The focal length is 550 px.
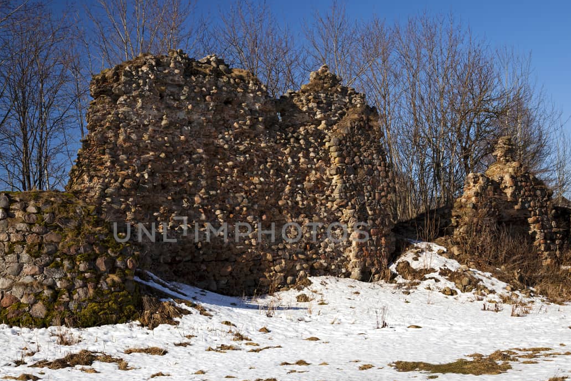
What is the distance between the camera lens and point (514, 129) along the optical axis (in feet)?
82.7

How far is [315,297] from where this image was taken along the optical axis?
1161 cm

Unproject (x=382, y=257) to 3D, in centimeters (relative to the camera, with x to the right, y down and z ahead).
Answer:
(233, 164, 1359)

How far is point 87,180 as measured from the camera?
10.6 m

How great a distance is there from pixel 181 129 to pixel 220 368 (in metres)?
6.34

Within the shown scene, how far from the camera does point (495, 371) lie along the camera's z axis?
6625 mm

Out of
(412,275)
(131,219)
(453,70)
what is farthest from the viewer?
(453,70)

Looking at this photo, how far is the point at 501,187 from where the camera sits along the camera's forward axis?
15733mm

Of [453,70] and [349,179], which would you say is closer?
[349,179]

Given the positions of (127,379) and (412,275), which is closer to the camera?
(127,379)

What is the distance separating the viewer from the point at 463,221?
14.9 m

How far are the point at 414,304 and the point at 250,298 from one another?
11.2ft

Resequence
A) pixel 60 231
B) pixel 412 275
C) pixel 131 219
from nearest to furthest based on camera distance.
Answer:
1. pixel 60 231
2. pixel 131 219
3. pixel 412 275

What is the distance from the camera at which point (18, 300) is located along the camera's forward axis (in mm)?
7791

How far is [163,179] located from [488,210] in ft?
28.8

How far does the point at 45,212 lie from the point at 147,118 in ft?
11.6

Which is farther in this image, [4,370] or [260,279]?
[260,279]

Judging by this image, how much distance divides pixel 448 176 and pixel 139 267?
15.8 meters

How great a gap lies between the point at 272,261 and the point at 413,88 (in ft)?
42.8

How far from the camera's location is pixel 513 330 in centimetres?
946

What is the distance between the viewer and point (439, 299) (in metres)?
12.2

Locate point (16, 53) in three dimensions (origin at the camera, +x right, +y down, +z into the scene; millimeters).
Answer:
(-8428, -4294, 16977)

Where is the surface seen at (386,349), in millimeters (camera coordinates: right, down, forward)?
(1464, 2321, 8039)
